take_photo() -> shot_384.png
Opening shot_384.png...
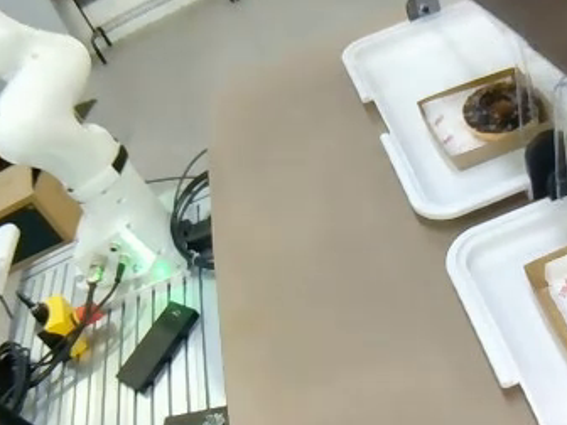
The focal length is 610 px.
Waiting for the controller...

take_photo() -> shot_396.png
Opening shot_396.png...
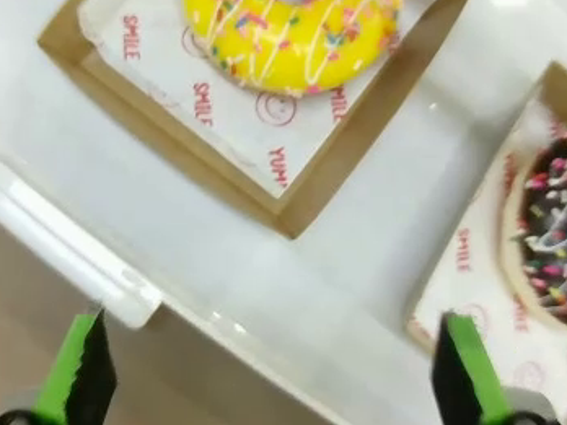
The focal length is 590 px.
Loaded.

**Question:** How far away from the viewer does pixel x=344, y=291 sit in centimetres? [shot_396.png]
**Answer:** 25.6 cm

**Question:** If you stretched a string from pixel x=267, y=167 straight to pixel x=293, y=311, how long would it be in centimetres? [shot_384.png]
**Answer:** 27.0 cm

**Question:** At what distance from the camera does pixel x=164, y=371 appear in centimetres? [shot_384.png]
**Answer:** 87.7 cm

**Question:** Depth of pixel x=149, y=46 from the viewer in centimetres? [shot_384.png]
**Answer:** 384.8 cm

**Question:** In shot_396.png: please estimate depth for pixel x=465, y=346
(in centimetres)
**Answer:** 11.9 cm

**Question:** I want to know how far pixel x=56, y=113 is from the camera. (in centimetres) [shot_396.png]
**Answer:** 23.9 cm

